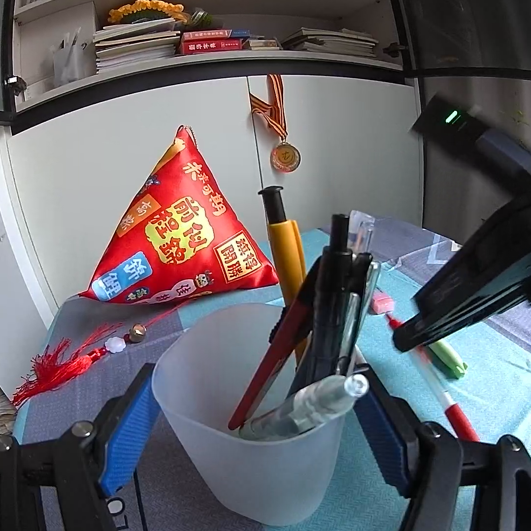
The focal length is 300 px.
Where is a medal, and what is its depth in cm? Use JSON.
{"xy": [284, 157], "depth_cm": 60.9}
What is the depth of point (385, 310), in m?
0.27
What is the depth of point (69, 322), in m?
0.32
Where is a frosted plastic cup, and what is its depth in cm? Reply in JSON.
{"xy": [271, 482], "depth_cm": 9.0}
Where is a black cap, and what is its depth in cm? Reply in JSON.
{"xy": [271, 195], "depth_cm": 10.4}
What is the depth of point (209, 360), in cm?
13.3
